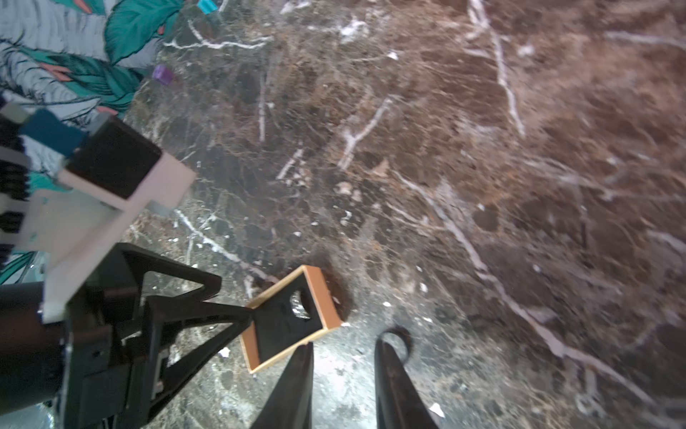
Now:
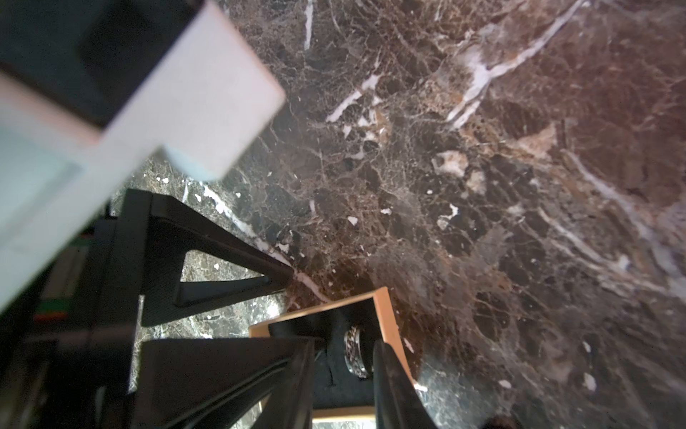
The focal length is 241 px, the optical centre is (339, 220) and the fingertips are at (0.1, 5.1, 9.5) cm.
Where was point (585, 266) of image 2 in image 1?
[410, 226]
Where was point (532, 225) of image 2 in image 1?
[384, 211]
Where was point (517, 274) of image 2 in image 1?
[382, 239]
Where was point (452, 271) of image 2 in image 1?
[352, 247]
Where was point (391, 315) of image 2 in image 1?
[320, 281]
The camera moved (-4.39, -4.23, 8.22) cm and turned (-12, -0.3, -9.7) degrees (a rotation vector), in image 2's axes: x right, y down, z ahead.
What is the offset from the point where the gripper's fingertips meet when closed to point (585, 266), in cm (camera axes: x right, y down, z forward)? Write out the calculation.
Same point in image 1: (410, 226)
Lens distortion: small
With the camera's turn undone = (410, 226) rotated by (12, 0.3, 9.7) degrees = (414, 188)
Shift in x = 414 - 585 = -171 px
Pixels from centre = 414 - 339 = 75 px
Depth = (focal length * move right - pixels from centre * move ahead) / shift = (241 * (-4.39) - 75 * 8.22) / (-171) = (-1057.99 - 616.5) / (-171) = -1674.49 / (-171) = 9.8 cm
Right of the camera: about 10.1 cm
Down from the camera: about 1.7 cm
Offset = (right, down, depth) - fingertips = (10.1, 1.7, 9.8) - (0.1, 5.1, 9.5) = (10.0, -3.4, 0.3) cm
Would closing now pinch that exact spot? no
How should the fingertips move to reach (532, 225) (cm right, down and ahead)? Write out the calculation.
Same point in image 1: (384, 211)
Lens distortion: small
With the camera's turn undone = (384, 211) rotated by (12, 0.3, 9.7) degrees = (392, 168)
Shift in x = 392 - 532 = -140 px
Pixels from centre = 392 - 339 = 53 px
Depth = (focal length * move right - pixels from centre * move ahead) / shift = (241 * (-4.39) - 53 * 8.22) / (-140) = (-1057.99 - 435.66) / (-140) = -1493.65 / (-140) = 10.7 cm
Right of the camera = (x - centre x) * depth / focal length = (532 - 339) * 10.7 / 241 = 8.6 cm
Down from the camera = (y - centre y) * depth / focal length = (225 - 220) * 10.7 / 241 = 0.2 cm
Offset = (right, down, depth) - fingertips = (8.6, 0.2, 10.7) - (0.1, 5.1, 9.5) = (8.5, -4.9, 1.2) cm
Would closing now pinch that exact spot? no
